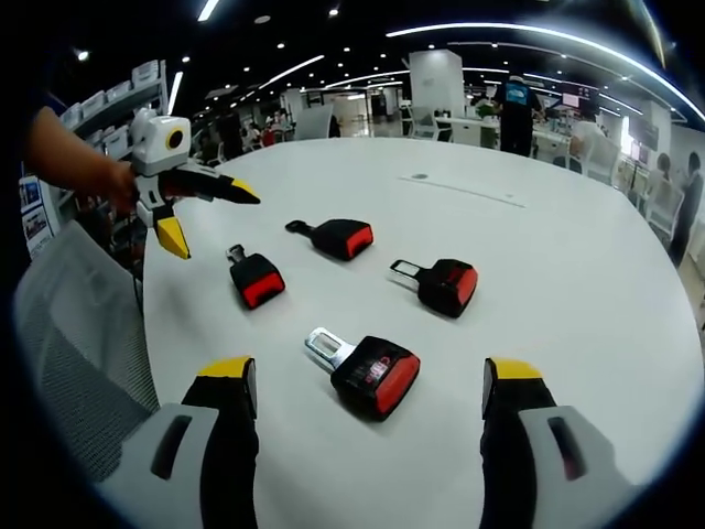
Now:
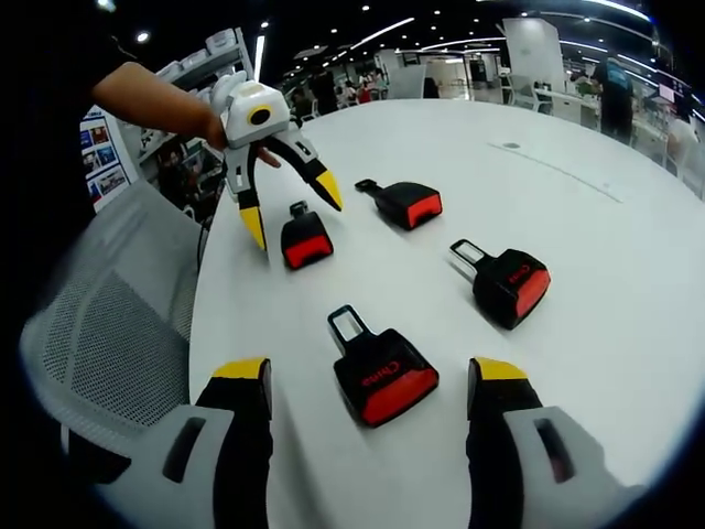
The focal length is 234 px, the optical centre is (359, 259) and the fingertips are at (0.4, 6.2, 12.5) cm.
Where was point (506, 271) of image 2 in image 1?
[442, 275]
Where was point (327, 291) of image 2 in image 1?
[292, 321]
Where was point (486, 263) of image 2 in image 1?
[424, 274]
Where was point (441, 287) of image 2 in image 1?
[390, 299]
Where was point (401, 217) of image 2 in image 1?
[340, 250]
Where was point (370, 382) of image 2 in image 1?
[372, 378]
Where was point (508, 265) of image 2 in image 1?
[443, 270]
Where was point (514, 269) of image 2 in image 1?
[449, 272]
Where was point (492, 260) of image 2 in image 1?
[428, 270]
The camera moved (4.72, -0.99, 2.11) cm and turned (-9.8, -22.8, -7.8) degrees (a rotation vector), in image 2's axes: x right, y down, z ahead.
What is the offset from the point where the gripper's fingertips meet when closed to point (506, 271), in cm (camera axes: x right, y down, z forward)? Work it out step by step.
In image 1: (442, 275)
Lens distortion: too large to triangulate
Estimated depth ≈ 13.8 cm
Right of the camera ≈ 10.1 cm
Down from the camera ≈ 0.8 cm
Offset = (right, down, depth) - fingertips = (10.1, 0.8, 13.8) - (0.4, 6.2, 12.5) = (9.7, -5.4, 1.3) cm
Between the fingers? no
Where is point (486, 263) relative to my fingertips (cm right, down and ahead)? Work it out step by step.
In image 1: (424, 274)
Lens distortion: too large to triangulate
Estimated depth ≈ 15.8 cm
Right of the camera ≈ 9.5 cm
Down from the camera ≈ 0.3 cm
Offset = (right, down, depth) - fingertips = (9.5, 0.3, 15.8) - (0.4, 6.2, 12.5) = (9.1, -5.9, 3.3) cm
Between the fingers? no
